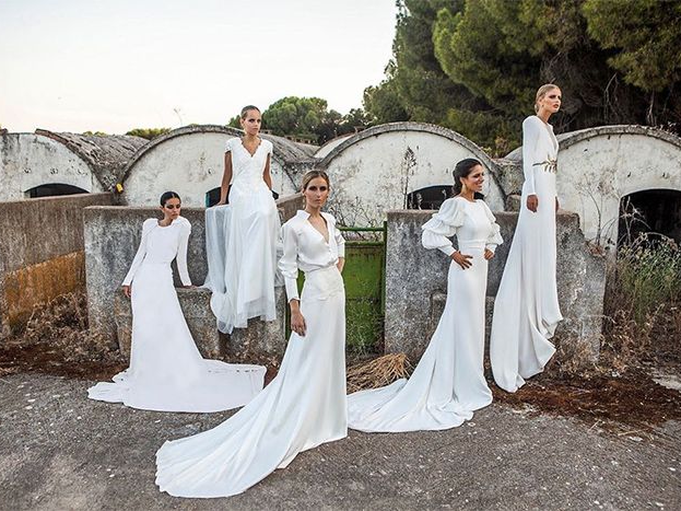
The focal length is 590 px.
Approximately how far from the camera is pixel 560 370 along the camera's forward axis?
5635 mm

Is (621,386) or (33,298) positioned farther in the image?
(33,298)

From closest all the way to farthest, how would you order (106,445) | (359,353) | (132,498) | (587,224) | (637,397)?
1. (132,498)
2. (106,445)
3. (637,397)
4. (359,353)
5. (587,224)

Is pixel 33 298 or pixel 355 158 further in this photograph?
pixel 355 158

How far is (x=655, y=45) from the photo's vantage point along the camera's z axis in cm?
1147

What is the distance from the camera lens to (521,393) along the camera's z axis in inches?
206

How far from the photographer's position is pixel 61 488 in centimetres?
373

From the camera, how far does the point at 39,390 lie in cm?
529

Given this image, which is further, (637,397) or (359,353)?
(359,353)

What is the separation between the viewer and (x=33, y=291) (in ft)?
22.2

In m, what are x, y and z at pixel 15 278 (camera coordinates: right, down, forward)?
(-3.58, 0.25, 6.47)

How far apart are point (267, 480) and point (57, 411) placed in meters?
2.15

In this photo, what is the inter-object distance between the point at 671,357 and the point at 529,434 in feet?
8.53

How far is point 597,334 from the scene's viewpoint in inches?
225

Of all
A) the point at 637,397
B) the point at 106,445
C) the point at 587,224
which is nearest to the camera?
the point at 106,445

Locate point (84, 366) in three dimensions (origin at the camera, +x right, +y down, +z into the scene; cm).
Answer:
(-256, 110, 588)

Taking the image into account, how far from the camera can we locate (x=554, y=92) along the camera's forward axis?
205 inches

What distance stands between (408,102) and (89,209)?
1583cm

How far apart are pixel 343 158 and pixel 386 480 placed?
6.27 meters

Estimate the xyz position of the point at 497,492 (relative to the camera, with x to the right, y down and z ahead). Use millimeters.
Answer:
(987, 1488, 3712)

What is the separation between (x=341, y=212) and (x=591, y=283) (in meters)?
4.51

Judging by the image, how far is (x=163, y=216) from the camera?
19.1 feet

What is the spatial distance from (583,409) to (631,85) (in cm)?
1150
